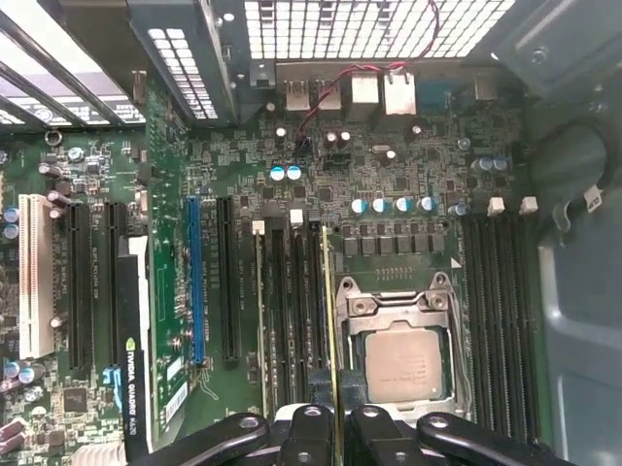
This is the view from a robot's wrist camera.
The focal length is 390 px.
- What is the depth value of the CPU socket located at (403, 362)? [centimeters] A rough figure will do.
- Maybe 22 centimeters.
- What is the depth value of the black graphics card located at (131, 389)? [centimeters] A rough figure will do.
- Maybe 15 centimeters.
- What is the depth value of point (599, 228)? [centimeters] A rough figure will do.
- Maybe 19 centimeters.
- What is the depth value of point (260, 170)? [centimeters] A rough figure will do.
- Maybe 23 centimeters.
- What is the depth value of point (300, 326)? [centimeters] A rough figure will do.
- Maybe 22 centimeters.
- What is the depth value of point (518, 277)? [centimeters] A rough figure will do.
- Maybe 23 centimeters.
